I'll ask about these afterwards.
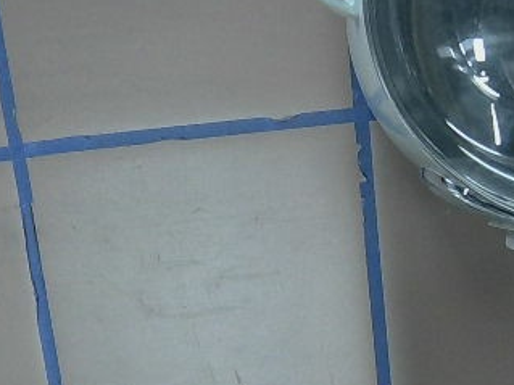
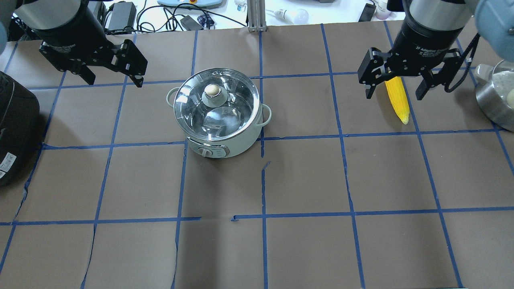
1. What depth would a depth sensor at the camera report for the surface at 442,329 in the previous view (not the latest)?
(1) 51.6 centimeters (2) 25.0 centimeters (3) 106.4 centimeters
1
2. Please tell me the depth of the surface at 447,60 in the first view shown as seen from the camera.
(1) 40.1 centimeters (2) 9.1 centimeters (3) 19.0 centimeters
1
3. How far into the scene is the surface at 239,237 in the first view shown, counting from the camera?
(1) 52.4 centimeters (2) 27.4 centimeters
1
